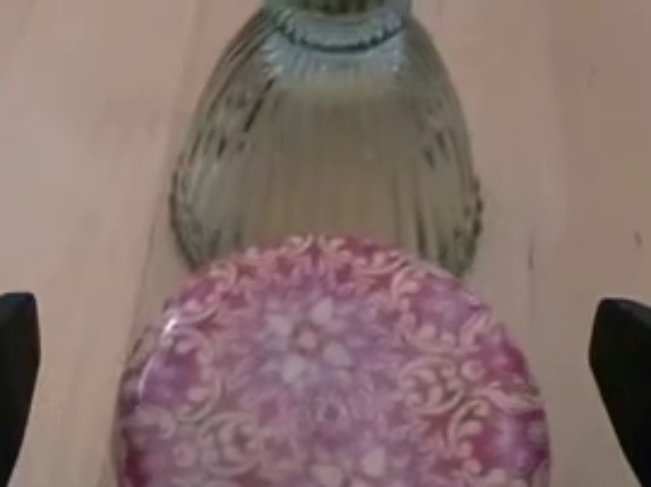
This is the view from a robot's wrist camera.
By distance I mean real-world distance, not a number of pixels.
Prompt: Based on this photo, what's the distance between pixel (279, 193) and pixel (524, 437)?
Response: approx. 59 mm

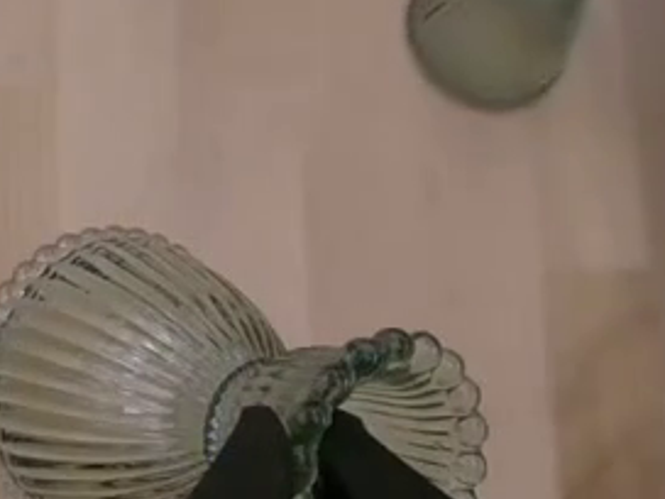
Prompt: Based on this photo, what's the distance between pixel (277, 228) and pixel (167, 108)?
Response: approx. 62 mm

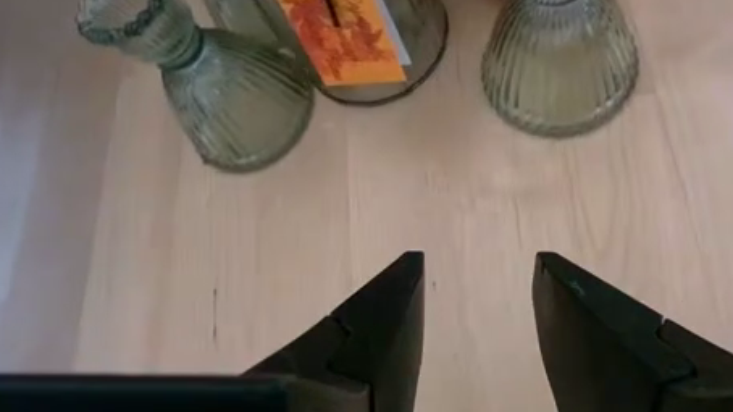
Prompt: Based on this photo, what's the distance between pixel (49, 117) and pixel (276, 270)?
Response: approx. 191 mm

